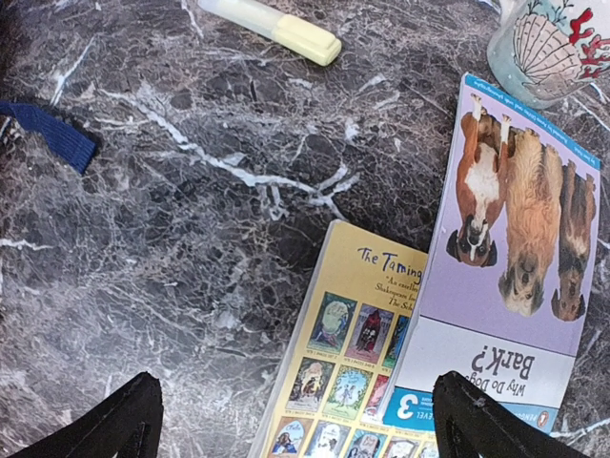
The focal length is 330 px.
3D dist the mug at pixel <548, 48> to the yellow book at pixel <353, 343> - 0.221 m
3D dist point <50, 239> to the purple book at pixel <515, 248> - 0.311 m
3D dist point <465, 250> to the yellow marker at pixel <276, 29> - 0.185 m
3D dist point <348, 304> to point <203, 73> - 0.177 m
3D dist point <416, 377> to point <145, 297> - 0.164 m
